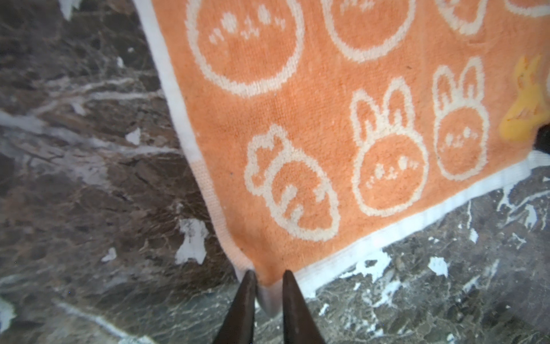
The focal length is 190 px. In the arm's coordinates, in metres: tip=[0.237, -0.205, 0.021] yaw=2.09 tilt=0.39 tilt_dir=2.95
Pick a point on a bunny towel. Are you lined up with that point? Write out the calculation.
Bunny towel: at (356, 113)
Where the gripper would land: (264, 279)
Error right in the picture ≈ 0.049 m
Error up in the picture ≈ 0.077 m
Picture right, in the arm's axes = (cos(yaw), sin(yaw)) = (cos(2.09), sin(2.09)) = (-0.496, 0.868)
Picture up, in the arm's axes = (-sin(yaw), cos(yaw)) = (-0.868, -0.496)
Move = error right × picture right + error up × picture up = 0.049 × (-0.496, 0.868) + 0.077 × (-0.868, -0.496) = (-0.091, 0.004) m
Goal = tip + move = (0.237, -0.205) + (-0.091, 0.004) = (0.146, -0.201) m
Distance to move = √((-0.091)² + 0.004²) = 0.091 m
Lined up (within 0.02 m)? 0.091 ≥ 0.02, so no
